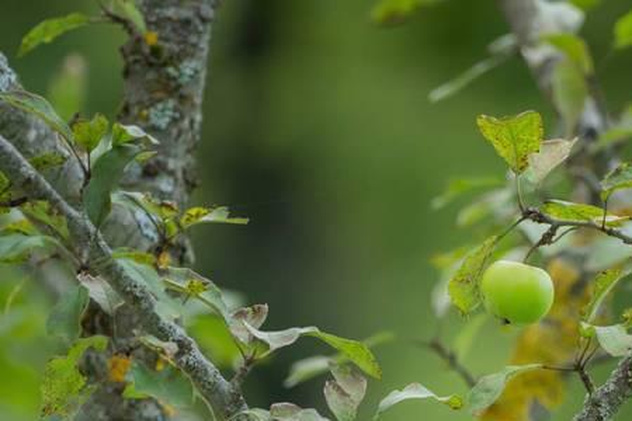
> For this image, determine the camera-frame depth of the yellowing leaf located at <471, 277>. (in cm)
111.1 cm.
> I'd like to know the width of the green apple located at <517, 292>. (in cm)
4.6 cm.
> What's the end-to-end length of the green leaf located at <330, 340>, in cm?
8.7 cm.
